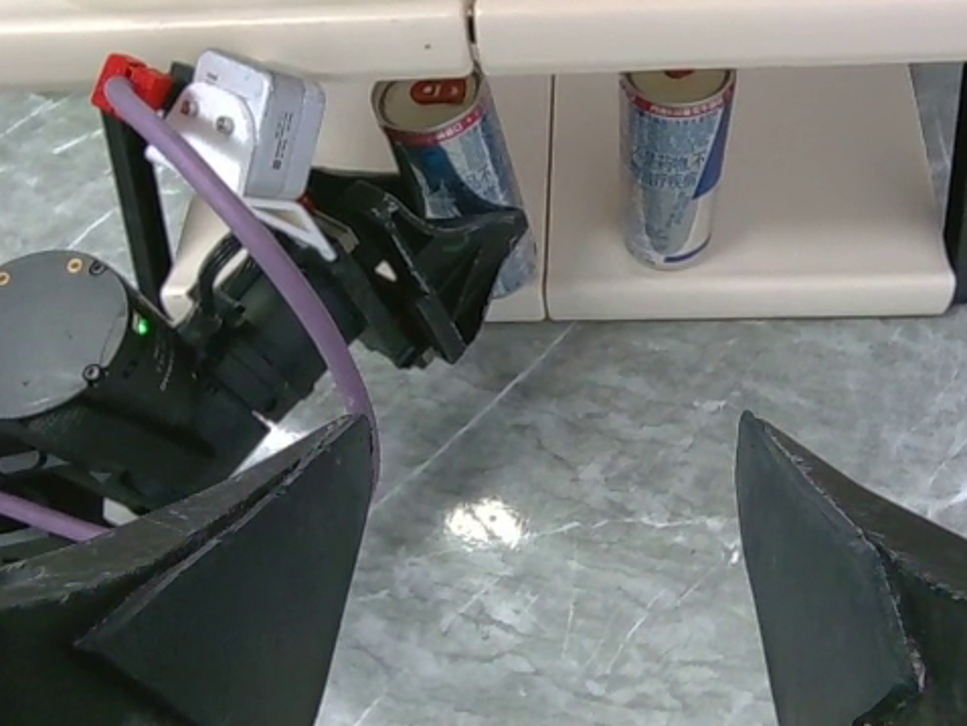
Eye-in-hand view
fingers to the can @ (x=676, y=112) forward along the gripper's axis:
22.0 centimeters.
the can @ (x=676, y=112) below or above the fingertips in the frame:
Above.
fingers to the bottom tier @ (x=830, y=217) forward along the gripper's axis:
27.0 centimeters.
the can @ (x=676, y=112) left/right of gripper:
Right.
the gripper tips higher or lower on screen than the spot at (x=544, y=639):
Higher.
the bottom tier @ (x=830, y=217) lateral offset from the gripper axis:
Right by 15.1 centimeters.
